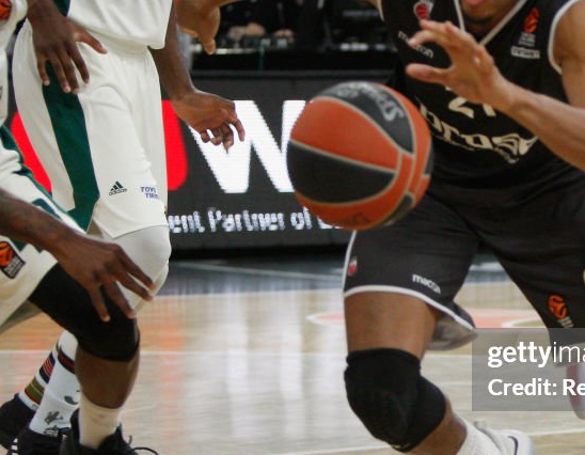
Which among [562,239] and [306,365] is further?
[306,365]

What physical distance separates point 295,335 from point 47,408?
322 centimetres

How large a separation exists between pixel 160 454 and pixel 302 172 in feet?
7.55

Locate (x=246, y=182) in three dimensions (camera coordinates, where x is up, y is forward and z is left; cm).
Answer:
(30, 1149, 31)

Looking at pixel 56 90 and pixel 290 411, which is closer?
pixel 56 90

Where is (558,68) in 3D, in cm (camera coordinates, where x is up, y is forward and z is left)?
(39, 425, -66)

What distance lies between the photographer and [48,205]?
467 centimetres

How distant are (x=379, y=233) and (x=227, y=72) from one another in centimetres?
699

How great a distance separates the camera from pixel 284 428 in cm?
657

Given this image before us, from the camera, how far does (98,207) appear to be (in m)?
5.49

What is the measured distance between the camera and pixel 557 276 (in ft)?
14.8

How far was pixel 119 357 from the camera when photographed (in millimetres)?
4809

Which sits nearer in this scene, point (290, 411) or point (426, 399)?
point (426, 399)

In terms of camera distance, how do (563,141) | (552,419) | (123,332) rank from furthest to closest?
(552,419), (123,332), (563,141)

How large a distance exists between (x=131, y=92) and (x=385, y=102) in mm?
1848

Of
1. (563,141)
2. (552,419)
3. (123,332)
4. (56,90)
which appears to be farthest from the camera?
(552,419)

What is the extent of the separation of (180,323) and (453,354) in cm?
164

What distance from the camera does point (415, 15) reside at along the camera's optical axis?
4.44 m

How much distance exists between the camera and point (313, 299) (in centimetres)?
996

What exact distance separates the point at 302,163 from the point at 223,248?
7630 millimetres

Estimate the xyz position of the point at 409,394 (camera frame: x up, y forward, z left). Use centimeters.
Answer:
(-41, 428, -29)

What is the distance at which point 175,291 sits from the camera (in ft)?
33.8

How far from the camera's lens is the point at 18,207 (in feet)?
14.0
